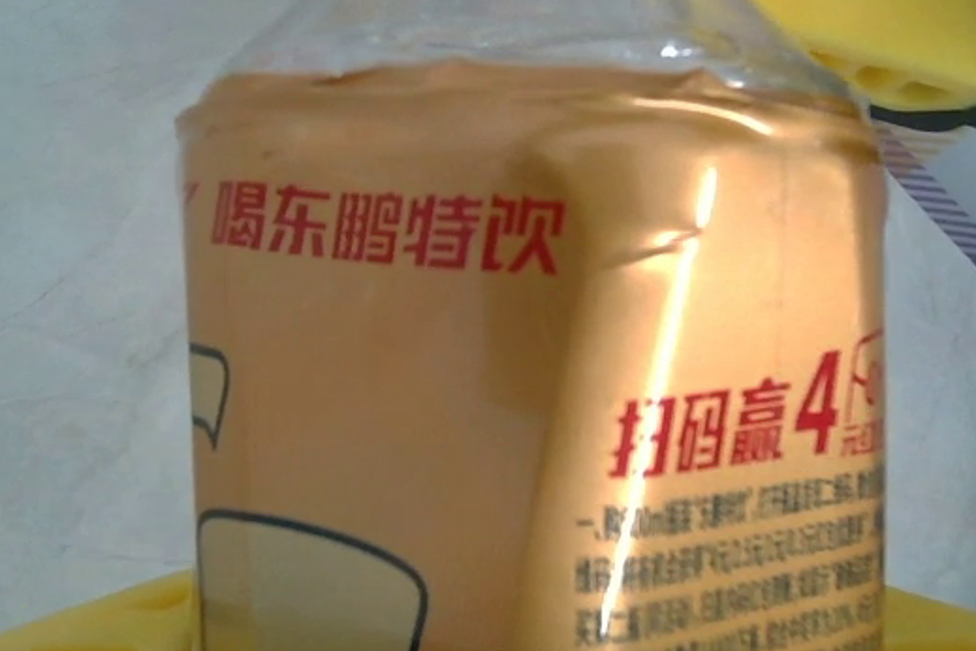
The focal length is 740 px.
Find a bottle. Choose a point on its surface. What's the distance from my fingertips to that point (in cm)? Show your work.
Where the fingertips would meet: pixel (505, 603), depth ≈ 9.3 cm
Bottle: pixel (533, 213), depth ≈ 4.6 cm
Ahead = object depth - fingertip depth = 4.6 - 9.3 = -4.7 cm
Right of the fingertips ≈ 0.1 cm
Down from the fingertips ≈ -4.2 cm
Distance = sqrt(ahead^2 + right^2 + down^2) = sqrt((-4.7)^2 + 0.1^2 + (-4.2)^2) = 6.3 cm
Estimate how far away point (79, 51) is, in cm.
28.8
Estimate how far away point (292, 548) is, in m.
0.051
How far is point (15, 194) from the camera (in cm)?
25.5
